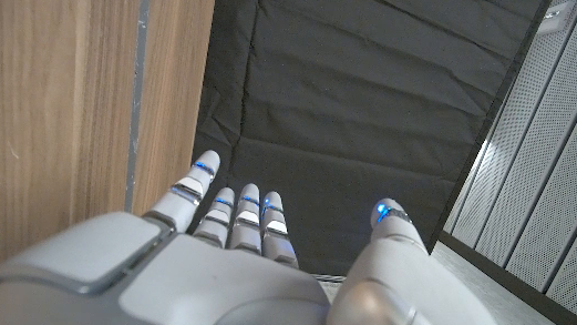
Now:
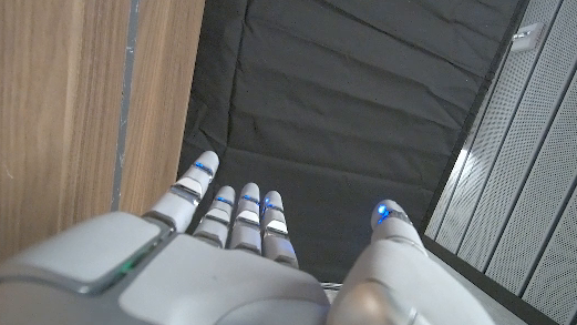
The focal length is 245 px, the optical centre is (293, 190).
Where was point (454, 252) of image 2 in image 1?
[472, 246]
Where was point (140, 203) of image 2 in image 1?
[155, 191]
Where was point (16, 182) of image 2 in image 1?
[22, 163]
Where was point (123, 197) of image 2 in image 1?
[138, 185]
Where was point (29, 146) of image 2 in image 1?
[35, 123]
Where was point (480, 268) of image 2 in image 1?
[499, 263]
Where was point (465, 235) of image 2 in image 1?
[484, 229]
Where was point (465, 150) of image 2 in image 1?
[487, 140]
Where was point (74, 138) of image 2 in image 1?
[85, 117]
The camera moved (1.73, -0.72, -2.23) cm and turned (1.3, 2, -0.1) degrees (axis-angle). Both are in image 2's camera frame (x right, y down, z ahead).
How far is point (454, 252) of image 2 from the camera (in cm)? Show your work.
Same point in image 1: (472, 246)
Lens distortion: small
Without the rotation = (472, 246) rotated by (-1.3, -2, 0.1) degrees = (460, 251)
Parallax in x = 460 - 454 = 6 px, too small to triangulate
Estimated depth ~ 155.8 cm
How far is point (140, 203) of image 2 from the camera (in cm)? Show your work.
Same point in image 1: (155, 191)
Lens distortion: small
Without the rotation = (155, 191) rotated by (-1.3, -2, 0.1) degrees = (143, 196)
Parallax in y = 196 - 203 = -7 px, too small to triangulate
Estimated depth ~ 37.9 cm
